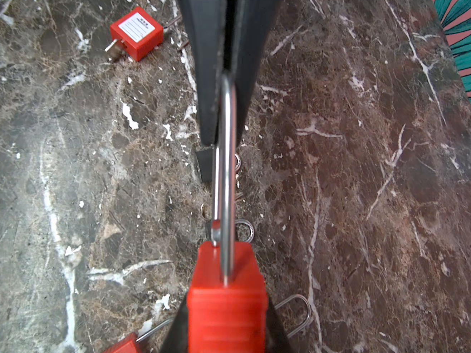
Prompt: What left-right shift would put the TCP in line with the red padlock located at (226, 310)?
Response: Something like 0.002 metres to the right.

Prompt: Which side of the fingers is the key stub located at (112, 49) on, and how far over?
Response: Probably 0.123 metres to the left.

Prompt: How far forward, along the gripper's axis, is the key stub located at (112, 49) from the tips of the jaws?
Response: Still 0.242 metres.

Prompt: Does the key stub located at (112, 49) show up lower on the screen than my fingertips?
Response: No.

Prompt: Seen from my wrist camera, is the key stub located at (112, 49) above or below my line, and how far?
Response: Roughly 0.072 metres up.

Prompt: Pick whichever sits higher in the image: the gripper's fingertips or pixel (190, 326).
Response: In the image, the gripper's fingertips appear higher than pixel (190, 326).

